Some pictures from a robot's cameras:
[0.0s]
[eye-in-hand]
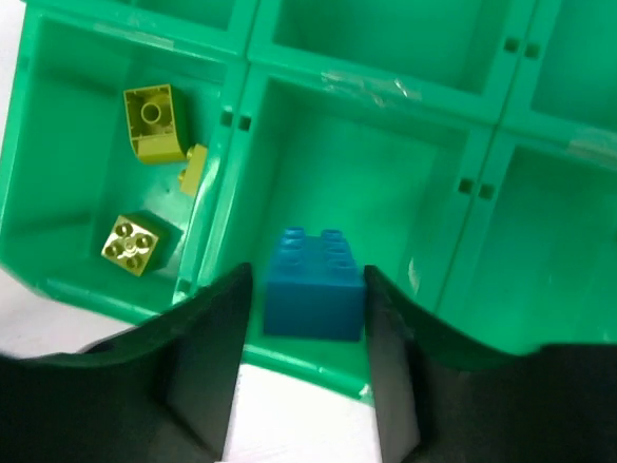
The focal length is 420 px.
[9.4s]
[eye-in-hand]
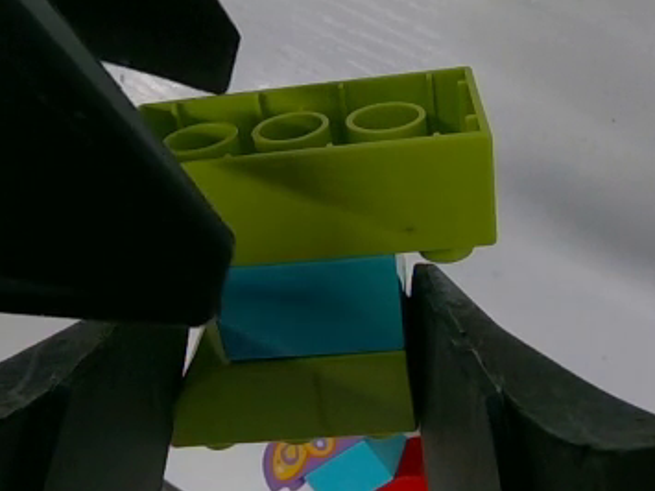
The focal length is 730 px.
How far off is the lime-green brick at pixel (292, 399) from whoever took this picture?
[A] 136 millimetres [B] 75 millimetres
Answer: A
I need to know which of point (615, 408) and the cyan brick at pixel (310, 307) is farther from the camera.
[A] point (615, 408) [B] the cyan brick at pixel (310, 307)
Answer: B
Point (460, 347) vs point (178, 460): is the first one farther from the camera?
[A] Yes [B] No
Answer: B
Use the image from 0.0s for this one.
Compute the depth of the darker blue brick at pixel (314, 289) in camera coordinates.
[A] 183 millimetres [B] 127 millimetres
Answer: B
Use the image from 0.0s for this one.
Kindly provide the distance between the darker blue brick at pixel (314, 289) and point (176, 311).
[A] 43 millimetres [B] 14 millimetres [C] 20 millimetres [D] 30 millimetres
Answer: A
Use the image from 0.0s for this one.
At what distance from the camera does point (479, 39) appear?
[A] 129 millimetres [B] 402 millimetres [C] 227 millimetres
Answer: C
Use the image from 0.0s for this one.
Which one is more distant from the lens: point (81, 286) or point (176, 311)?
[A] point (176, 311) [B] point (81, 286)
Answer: B
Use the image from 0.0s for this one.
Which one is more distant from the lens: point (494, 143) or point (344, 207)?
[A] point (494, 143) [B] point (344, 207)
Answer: B
